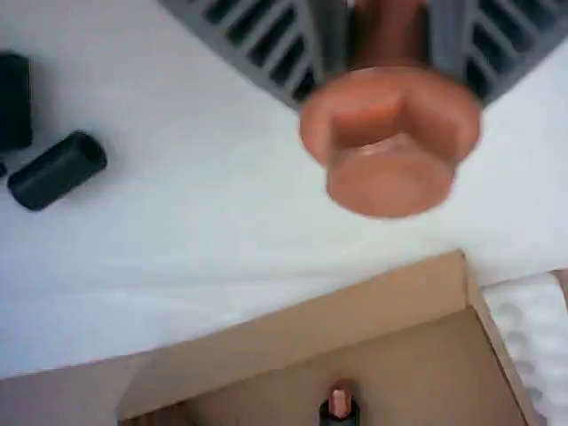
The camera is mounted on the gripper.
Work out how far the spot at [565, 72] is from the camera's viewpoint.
18.6 cm
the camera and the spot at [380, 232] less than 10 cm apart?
no
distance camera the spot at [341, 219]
23.2 cm
